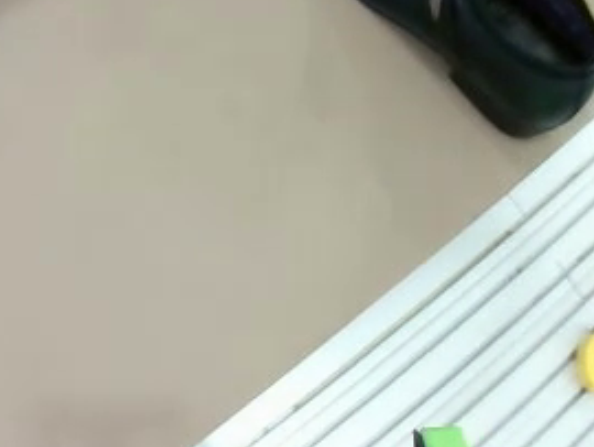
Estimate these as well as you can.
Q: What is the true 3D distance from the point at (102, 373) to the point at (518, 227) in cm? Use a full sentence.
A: Measured in 3D, the distance from the point at (102, 373) to the point at (518, 227) is 39.5 cm.
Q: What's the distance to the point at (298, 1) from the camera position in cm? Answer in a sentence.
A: The distance from the camera to the point at (298, 1) comes out to 53.9 cm.
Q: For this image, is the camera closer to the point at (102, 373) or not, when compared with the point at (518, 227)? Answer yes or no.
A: Yes
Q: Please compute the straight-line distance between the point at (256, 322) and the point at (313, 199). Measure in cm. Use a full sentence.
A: The segment joining the point at (256, 322) and the point at (313, 199) has a length of 8.7 cm.
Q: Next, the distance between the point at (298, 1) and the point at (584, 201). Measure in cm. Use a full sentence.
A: In the real scene, the point at (298, 1) and the point at (584, 201) are separated by 34.0 cm, point to point.
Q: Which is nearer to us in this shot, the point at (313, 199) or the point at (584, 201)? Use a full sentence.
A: Between the point at (313, 199) and the point at (584, 201), the one that comes first in depth is the point at (313, 199).
